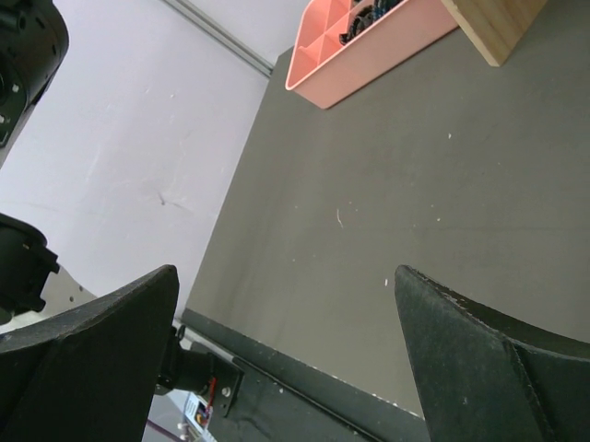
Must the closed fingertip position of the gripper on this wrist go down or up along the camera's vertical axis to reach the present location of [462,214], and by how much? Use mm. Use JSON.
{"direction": "up", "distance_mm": 30}

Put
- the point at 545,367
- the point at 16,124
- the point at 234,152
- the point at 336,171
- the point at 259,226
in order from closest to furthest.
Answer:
the point at 545,367
the point at 16,124
the point at 336,171
the point at 259,226
the point at 234,152

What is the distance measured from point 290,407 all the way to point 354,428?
100 mm

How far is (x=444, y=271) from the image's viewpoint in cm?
36.0

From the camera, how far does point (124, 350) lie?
0.101 m

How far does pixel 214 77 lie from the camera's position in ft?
3.160

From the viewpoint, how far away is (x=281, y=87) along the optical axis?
0.887 meters

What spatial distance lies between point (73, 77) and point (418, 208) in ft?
2.551

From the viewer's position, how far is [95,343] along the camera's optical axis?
0.280ft

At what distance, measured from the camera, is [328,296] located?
47.5 cm

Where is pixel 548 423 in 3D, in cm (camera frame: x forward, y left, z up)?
(6.3, -4.5, -3.5)

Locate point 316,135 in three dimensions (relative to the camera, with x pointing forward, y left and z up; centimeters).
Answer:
(66.2, -4.0, 16.2)

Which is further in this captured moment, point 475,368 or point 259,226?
point 259,226

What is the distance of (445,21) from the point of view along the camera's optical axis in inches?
18.52

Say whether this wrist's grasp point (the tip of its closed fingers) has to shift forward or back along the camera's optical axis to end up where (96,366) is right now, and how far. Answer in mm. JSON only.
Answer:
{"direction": "back", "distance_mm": 63}

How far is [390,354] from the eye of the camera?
371 millimetres

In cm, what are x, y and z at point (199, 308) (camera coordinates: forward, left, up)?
(76.8, 20.3, -18.1)

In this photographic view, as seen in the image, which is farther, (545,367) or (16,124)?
(16,124)

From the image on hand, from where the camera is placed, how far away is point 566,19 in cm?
36.2

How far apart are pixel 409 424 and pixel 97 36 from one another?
94.3 centimetres

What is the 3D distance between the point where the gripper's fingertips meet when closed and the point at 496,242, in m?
0.263

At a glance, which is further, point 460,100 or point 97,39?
point 97,39

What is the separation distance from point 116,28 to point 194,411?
83.5 centimetres

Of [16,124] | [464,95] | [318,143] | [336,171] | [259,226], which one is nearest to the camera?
[16,124]

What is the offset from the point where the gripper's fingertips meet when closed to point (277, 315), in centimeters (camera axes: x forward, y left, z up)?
(39.8, 2.3, -11.8)

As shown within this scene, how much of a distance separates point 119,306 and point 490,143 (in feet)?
1.279

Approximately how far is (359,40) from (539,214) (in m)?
0.345
